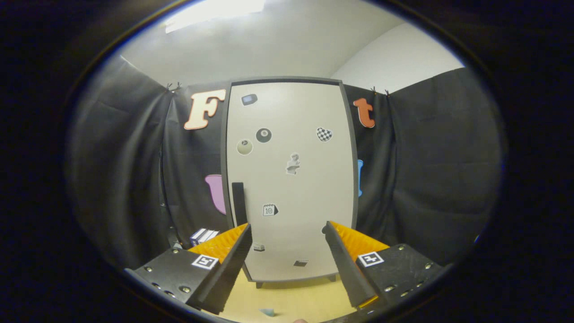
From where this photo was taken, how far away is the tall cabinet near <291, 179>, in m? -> I'd say 0.371 m.
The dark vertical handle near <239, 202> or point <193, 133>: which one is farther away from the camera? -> It's point <193, 133>.
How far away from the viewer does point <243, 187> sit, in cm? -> About 32.8 cm.
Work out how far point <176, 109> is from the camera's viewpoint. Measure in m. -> It's 0.707 m away.
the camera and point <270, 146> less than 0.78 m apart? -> Yes.
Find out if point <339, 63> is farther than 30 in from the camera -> Yes.
